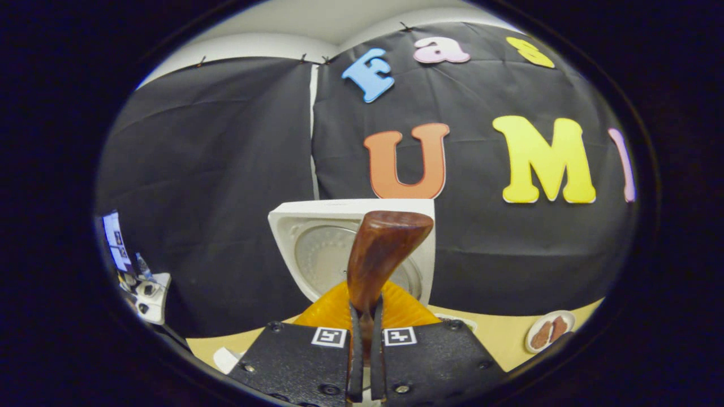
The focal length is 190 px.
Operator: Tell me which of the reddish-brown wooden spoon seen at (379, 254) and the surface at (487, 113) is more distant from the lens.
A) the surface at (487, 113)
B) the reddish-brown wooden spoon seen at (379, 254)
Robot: A
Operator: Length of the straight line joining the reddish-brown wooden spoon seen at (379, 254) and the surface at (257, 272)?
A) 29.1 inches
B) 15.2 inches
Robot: A
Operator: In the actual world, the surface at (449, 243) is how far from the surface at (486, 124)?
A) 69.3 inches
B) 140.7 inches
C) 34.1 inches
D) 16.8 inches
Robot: D
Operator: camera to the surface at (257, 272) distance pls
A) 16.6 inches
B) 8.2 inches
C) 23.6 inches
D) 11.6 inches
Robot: C
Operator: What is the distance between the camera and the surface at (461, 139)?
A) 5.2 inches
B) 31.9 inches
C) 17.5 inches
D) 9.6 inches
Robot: C
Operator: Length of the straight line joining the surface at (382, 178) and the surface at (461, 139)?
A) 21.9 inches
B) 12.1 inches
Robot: B
